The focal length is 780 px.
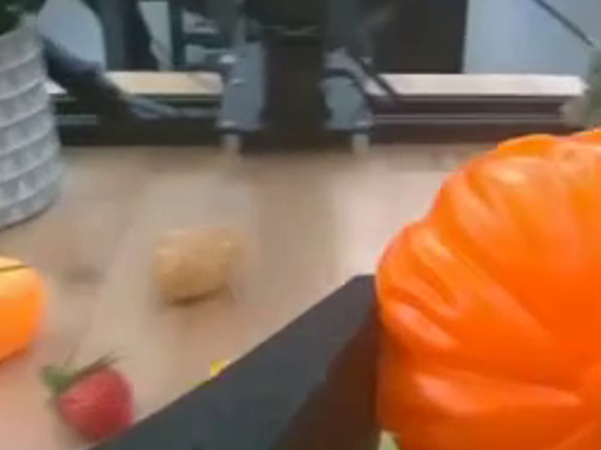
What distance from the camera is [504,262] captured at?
89 millimetres

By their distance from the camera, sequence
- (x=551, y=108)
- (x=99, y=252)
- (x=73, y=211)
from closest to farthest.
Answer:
(x=99, y=252) → (x=73, y=211) → (x=551, y=108)

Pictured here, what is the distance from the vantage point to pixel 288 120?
2.203ft

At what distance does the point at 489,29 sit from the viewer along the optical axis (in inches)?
149.07

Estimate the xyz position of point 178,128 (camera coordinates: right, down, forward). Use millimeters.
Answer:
(-96, -81, 682)

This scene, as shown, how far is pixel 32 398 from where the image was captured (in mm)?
421

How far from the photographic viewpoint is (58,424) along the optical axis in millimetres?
403

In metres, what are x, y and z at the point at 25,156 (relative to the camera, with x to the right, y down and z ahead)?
(-0.175, -0.046, 0.562)

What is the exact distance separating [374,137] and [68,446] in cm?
38.2

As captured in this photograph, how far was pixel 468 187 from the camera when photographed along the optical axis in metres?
0.10

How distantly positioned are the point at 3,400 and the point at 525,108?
0.50 metres

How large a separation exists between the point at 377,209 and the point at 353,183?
49 millimetres

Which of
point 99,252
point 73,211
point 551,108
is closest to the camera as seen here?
point 99,252

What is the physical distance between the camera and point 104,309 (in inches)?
19.07

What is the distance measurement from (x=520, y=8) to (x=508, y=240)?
14.324 ft

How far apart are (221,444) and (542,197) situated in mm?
48

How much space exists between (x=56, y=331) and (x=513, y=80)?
540 millimetres

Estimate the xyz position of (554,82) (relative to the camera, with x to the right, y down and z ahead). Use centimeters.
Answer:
(27.0, -15.3, 79.4)

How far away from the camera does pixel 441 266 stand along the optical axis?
9.2 centimetres

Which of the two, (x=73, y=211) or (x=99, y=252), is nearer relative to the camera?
(x=99, y=252)

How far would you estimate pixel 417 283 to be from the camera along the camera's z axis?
9.4 cm
